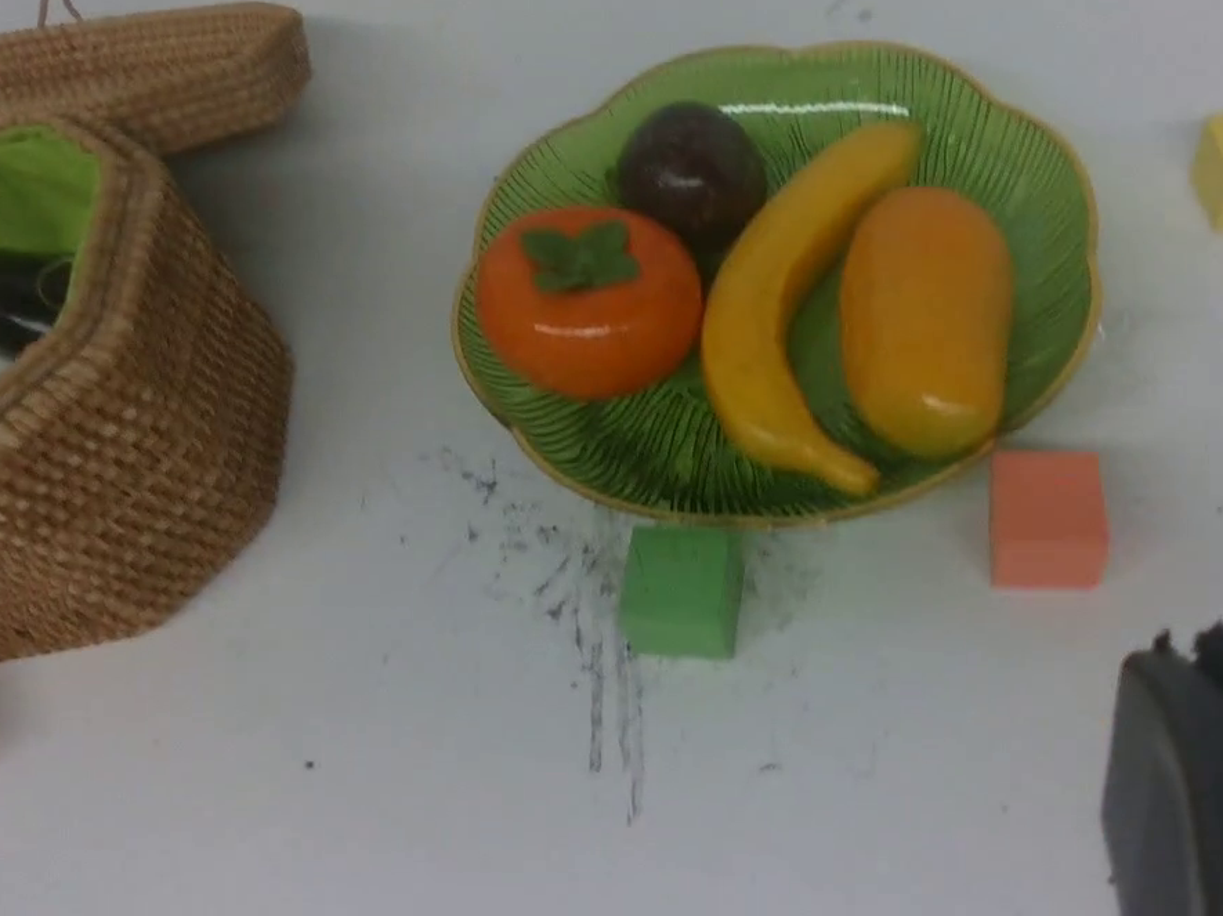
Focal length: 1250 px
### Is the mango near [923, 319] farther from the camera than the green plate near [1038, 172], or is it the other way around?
green plate

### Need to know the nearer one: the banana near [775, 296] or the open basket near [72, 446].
open basket

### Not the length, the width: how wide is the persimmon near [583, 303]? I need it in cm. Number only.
8.5

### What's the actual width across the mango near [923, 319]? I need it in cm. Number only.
6.1

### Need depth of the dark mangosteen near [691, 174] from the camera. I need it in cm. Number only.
49.8

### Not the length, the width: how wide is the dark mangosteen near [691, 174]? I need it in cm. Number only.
5.8

